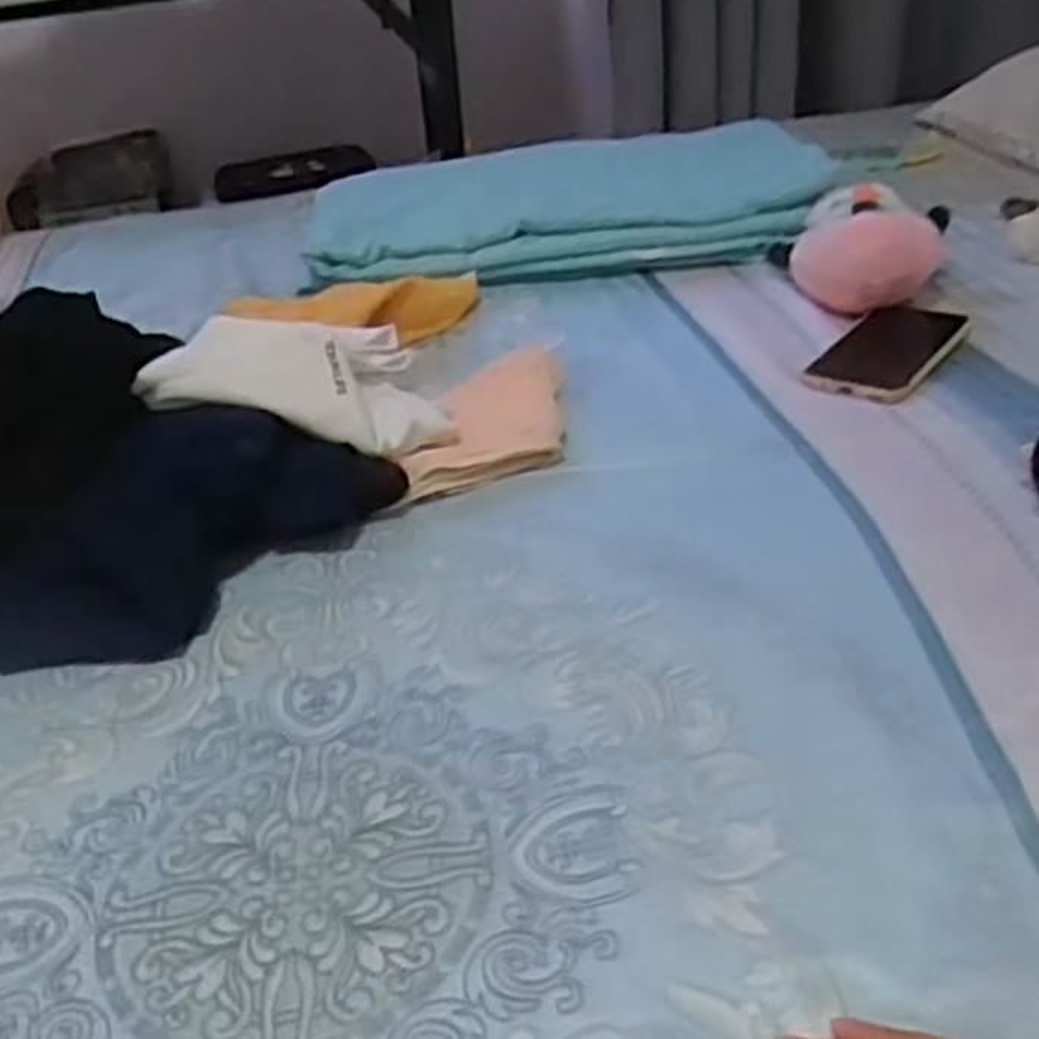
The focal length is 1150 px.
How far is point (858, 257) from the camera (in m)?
0.889
